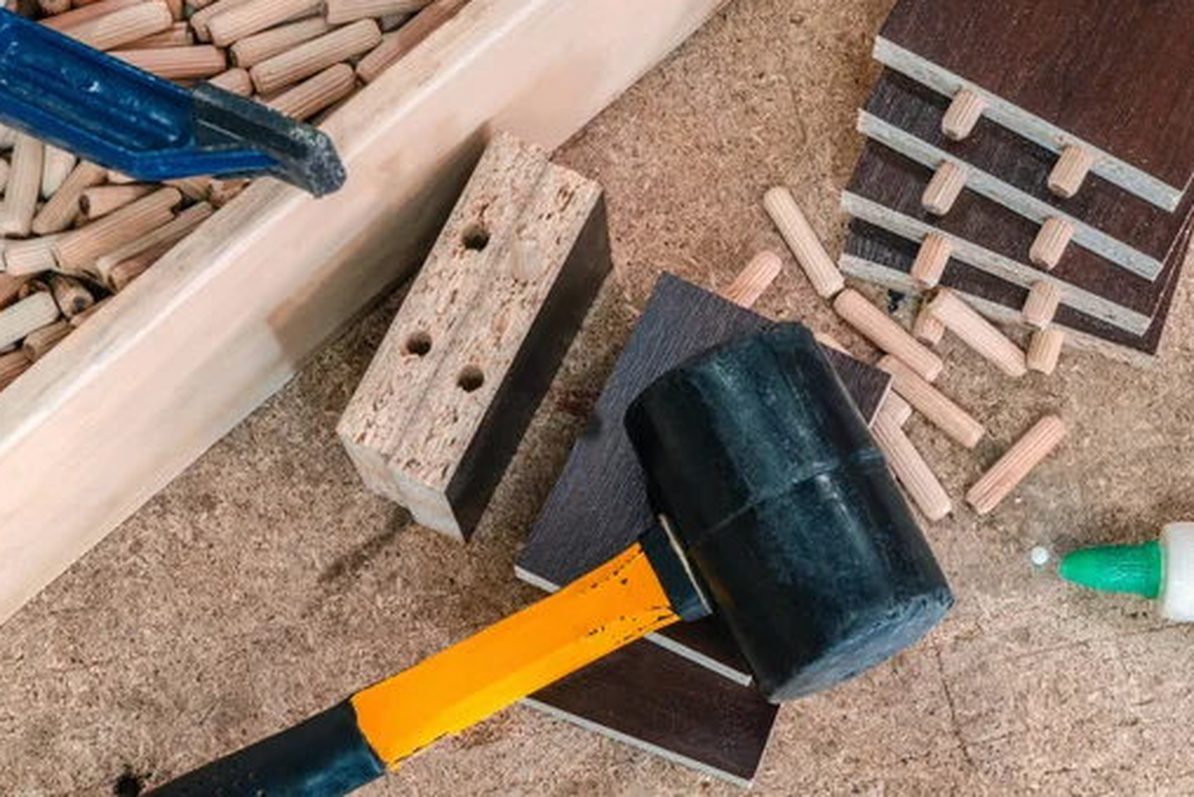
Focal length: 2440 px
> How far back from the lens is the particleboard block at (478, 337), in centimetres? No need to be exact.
~65 cm
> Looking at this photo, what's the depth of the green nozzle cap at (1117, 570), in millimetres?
~674 mm
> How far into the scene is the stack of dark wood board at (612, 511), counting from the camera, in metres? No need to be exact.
~0.66 m
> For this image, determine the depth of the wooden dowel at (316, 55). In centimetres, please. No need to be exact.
~67 cm
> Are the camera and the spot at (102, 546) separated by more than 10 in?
yes
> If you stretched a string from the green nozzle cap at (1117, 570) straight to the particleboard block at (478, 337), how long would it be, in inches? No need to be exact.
~7 in
